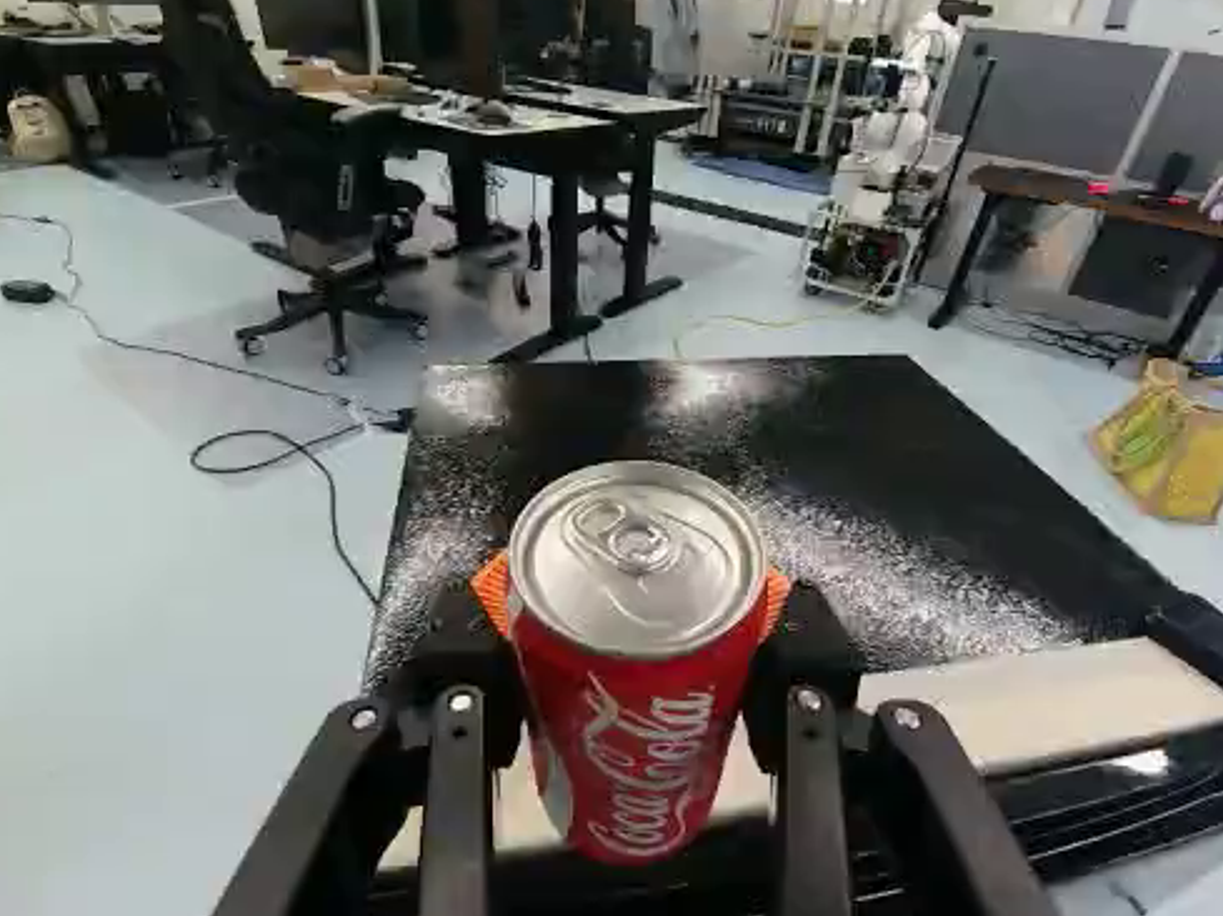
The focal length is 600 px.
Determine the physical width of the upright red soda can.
about 0.051 meters
